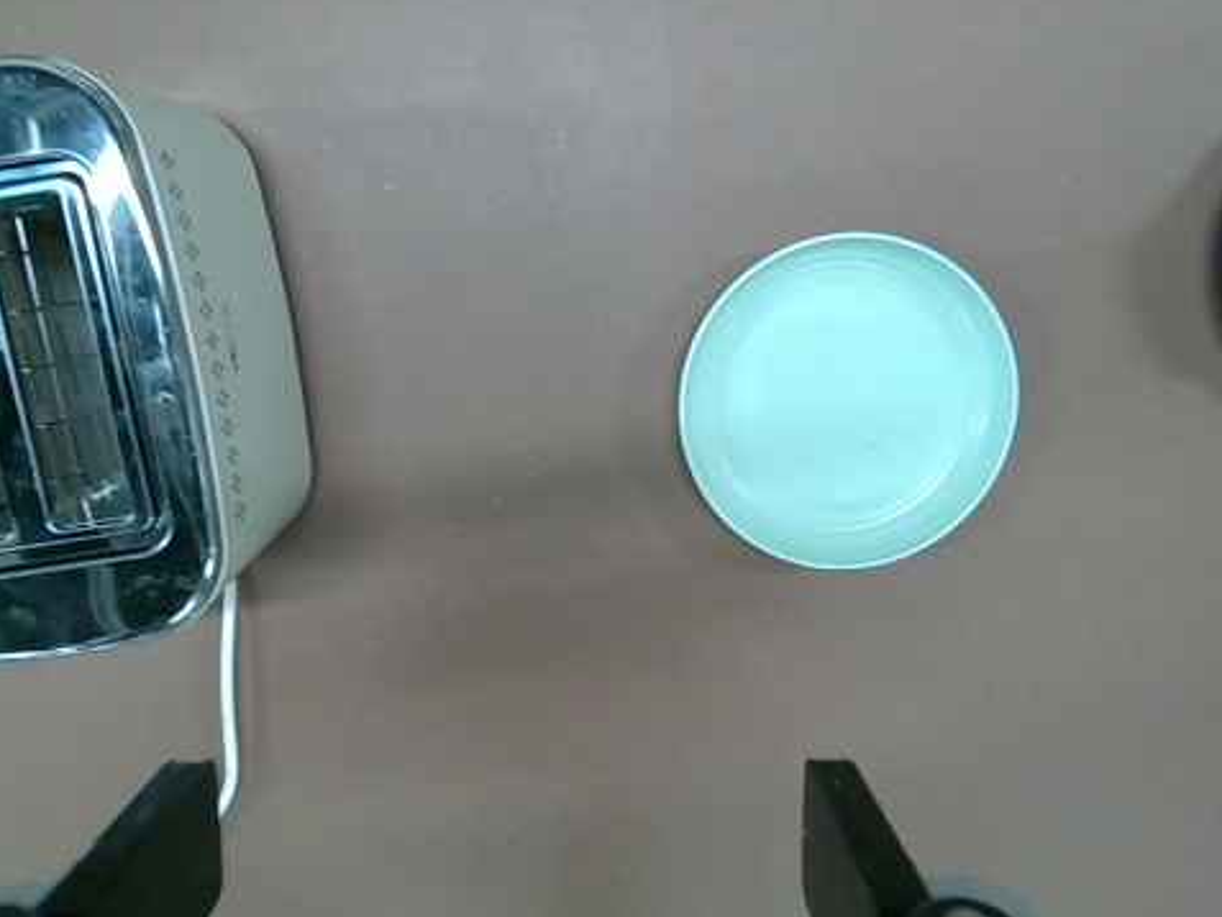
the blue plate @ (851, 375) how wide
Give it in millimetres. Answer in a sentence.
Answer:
The width across the blue plate @ (851, 375) works out to 200mm.
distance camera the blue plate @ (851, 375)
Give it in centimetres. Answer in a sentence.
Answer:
Along the camera's viewing axis, the blue plate @ (851, 375) is 59.2cm out.
